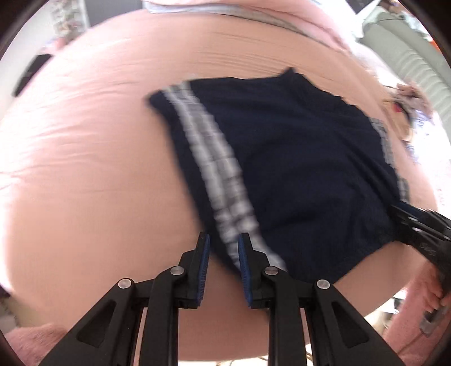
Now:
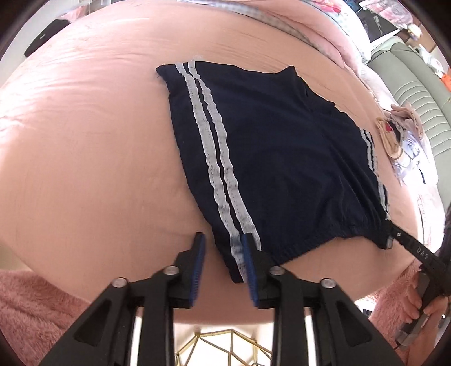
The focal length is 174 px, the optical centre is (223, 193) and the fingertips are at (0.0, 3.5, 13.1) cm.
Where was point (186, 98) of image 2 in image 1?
[182, 132]
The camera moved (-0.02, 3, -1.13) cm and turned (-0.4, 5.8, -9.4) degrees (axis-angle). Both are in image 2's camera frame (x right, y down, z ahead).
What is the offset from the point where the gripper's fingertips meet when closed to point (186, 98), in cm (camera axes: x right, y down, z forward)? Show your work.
Same point in image 1: (182, 132)
Lens distortion: too large to triangulate
Estimated depth ≈ 17.0 cm
Right of the camera ≈ -4.1 cm
Down from the camera ≈ -10.6 cm
Offset = (right, down, depth) - fingertips = (-4.1, -10.6, 17.0) - (0.0, 3.5, 13.1) = (-4.1, -14.1, 3.9) cm
Would the fingertips close on that exact spot? no
